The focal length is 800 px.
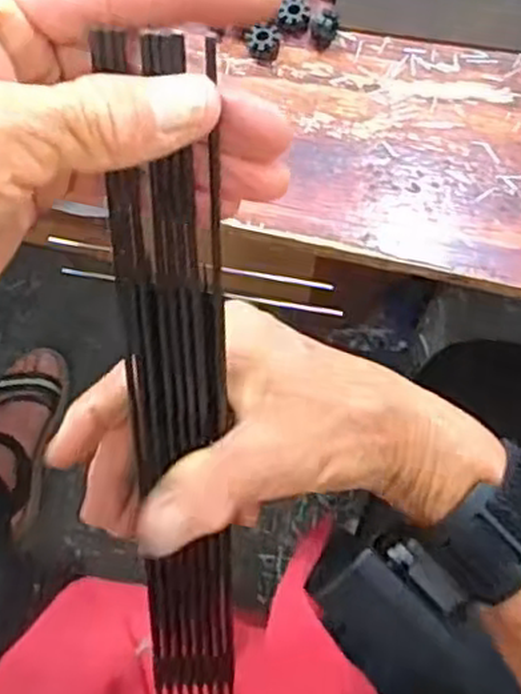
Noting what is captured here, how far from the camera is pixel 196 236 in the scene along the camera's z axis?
0.238 metres

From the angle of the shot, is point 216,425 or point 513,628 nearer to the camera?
point 216,425

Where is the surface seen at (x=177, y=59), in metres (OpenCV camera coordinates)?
(-0.022, -0.077, 0.202)

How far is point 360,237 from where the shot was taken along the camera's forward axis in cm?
40.1

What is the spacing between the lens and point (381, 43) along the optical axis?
1.421 feet

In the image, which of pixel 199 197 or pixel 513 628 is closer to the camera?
pixel 199 197

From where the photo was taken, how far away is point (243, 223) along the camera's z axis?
40.8 cm

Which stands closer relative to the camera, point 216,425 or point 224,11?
point 224,11

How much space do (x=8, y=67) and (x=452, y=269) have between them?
10.34 inches

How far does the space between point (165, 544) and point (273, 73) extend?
27.2cm

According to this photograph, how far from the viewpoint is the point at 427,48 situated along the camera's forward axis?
42.8 cm

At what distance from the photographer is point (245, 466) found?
28.1cm

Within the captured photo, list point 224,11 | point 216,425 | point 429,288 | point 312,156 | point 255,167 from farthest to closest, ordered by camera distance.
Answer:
1. point 429,288
2. point 312,156
3. point 216,425
4. point 255,167
5. point 224,11

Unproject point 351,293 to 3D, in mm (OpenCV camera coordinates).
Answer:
(120, -75, 1053)

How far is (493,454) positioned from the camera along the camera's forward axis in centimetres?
31.7

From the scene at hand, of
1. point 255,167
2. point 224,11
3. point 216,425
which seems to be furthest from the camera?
point 216,425

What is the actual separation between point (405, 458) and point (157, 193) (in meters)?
0.143

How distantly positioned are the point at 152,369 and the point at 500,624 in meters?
0.168

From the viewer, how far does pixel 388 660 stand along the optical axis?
513mm

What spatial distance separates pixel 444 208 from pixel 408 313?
2.091ft

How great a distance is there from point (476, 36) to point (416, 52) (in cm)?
3.6

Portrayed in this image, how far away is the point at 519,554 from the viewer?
30.8 cm

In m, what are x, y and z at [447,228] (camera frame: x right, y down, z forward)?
(0.096, -0.062, 0.402)
